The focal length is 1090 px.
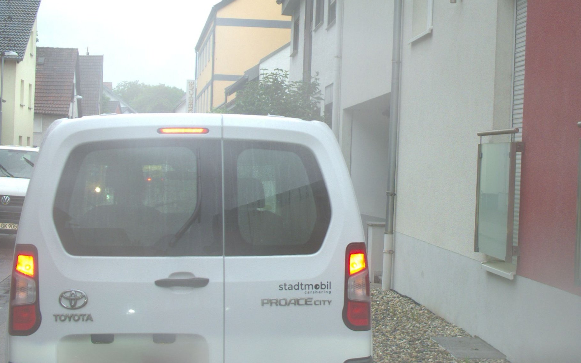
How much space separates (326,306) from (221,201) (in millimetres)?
677

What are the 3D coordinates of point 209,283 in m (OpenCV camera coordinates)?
(-0.37, 0.46, 4.95)

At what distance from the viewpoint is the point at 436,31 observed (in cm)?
1319

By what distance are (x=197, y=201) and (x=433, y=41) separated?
25.9ft

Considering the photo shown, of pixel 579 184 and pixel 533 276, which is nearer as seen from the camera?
pixel 579 184

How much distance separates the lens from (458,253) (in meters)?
10.8

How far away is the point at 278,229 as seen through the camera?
5.06 m

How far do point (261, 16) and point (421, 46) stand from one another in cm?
4174

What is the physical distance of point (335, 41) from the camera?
74.0 feet

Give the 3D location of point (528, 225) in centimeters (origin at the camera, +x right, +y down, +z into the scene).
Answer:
(185, 34, 848)

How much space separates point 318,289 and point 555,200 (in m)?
3.39

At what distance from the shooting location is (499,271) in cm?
910

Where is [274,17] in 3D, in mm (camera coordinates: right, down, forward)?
(-774, -8153, 54288)

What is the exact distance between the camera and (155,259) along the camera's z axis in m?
4.99

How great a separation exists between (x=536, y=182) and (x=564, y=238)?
82 centimetres

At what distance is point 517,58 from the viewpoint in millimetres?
9352

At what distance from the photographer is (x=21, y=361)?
4.90m

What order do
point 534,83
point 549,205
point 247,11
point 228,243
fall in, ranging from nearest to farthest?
point 228,243, point 549,205, point 534,83, point 247,11

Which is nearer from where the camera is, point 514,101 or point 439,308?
point 514,101

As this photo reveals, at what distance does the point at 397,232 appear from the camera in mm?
13840

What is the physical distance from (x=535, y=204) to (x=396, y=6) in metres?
7.22

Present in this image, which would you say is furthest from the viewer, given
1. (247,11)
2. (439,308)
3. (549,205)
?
(247,11)

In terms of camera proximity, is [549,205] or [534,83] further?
[534,83]
